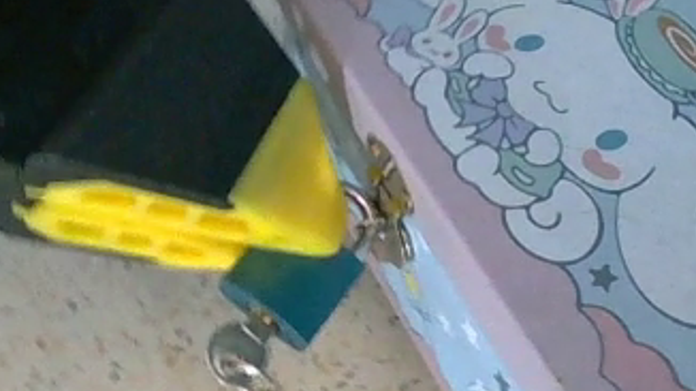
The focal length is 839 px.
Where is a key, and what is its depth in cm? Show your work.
Pixel: (244, 355)
Edge pixels: (210, 363), (268, 356)
Size in the image = √((268 - 210)² + (363 - 356)²) = 58 px
Actual size ≈ 1.3 cm
Depth = focal length × actual size / size in the image = 839 × 1.3 / 58 = 18.8 cm
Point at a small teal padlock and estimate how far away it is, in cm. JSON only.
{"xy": [287, 287], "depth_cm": 18.6}
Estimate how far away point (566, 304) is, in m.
0.173
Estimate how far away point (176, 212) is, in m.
0.176
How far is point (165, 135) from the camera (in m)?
0.161
